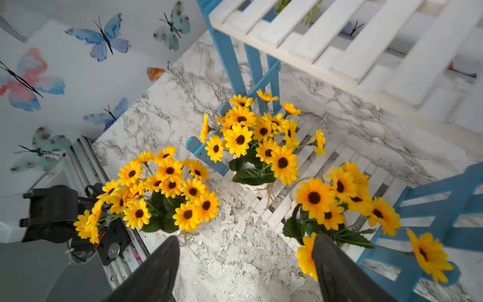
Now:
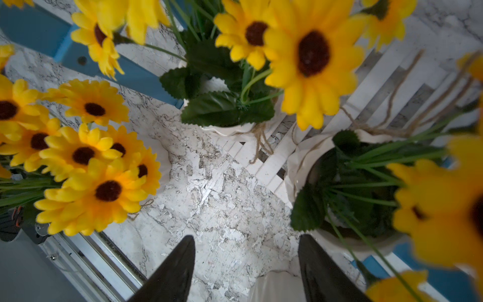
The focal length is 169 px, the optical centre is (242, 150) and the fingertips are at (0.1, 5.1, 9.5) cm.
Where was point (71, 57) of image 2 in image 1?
[198, 152]
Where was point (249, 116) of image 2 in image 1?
[264, 180]
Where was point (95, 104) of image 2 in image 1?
[198, 170]
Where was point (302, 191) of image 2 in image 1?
[290, 219]
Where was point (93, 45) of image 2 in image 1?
[210, 151]
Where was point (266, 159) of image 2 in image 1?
[274, 211]
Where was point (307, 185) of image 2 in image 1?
[291, 217]
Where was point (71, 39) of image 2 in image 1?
[201, 147]
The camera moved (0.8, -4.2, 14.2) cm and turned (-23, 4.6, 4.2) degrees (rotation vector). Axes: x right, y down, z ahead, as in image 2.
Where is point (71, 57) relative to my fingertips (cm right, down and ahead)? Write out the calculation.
In image 1: (198, 152)
Lens distortion: small
With the camera's turn undone = (198, 152) rotated by (23, -4.6, -4.2) degrees = (177, 84)
Parallax in x = 177 - 71 = 106 px
Pixels from centre = 177 - 242 = -65 px
Depth = (focal length * move right - pixels from centre * move ahead) / parallax = (169 * 0.8 - (-65) * 14.2) / 106 = (135.2 - (-923)) / 106 = 1058.2 / 106 = 10.0 cm
Right of the camera: about -10.2 cm
Down from the camera: about -5.1 cm
Offset = (right, down, depth) - fingertips = (-10.2, -5.1, 10.0) - (0.1, 5.1, 9.5) = (-10.3, -10.2, 0.5) cm
If I closed now, would that point be between the fingertips? no
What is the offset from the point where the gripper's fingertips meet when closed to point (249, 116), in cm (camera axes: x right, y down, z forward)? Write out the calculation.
In image 1: (264, 180)
Lens distortion: small
With the camera's turn undone = (264, 180) rotated by (23, -4.6, -4.2) degrees = (250, 110)
Parallax in y = 110 - 116 = -6 px, too small to triangulate
Depth by eye: about 12.7 cm
Right of the camera: about 0.5 cm
Down from the camera: about -2.3 cm
Offset = (right, down, depth) - fingertips = (0.5, -2.3, 12.7) - (0.1, 5.1, 9.5) = (0.4, -7.4, 3.2) cm
If I closed now, would that point be between the fingertips? no
